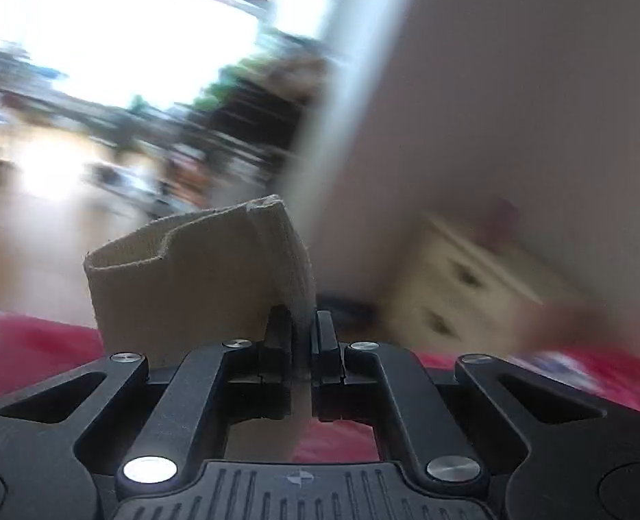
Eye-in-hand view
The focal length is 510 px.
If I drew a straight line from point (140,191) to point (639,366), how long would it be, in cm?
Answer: approximately 201.2 cm
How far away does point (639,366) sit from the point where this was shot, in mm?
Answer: approximately 1275 mm
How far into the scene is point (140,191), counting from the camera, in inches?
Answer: approximately 84.3 in
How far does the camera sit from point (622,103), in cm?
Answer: approximately 157.1 cm
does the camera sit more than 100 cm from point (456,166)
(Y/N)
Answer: Y
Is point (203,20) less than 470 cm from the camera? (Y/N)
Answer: Y
